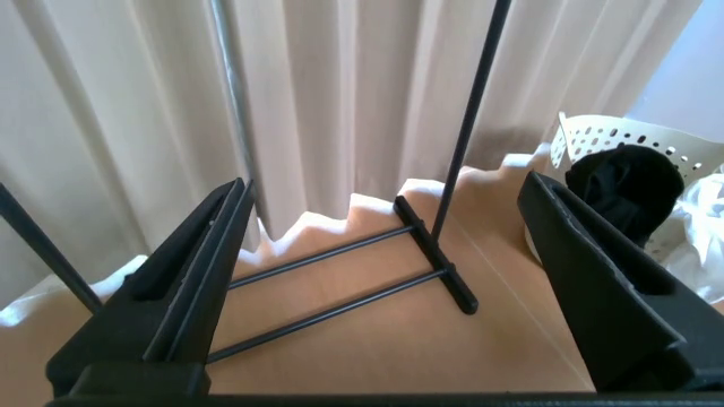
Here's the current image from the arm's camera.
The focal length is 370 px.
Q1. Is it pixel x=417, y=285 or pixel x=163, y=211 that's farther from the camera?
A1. Pixel x=417, y=285.

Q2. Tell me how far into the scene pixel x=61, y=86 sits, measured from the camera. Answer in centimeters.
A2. 58.9 cm.

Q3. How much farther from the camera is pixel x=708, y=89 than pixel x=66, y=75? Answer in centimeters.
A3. 57.9 cm.

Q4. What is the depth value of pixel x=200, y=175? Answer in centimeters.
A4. 83.4 cm.

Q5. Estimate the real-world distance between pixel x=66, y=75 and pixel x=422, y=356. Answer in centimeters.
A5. 85.9 cm.

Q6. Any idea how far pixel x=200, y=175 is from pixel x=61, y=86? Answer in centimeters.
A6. 30.1 cm.

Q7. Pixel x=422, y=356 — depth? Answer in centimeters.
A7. 84.5 cm.

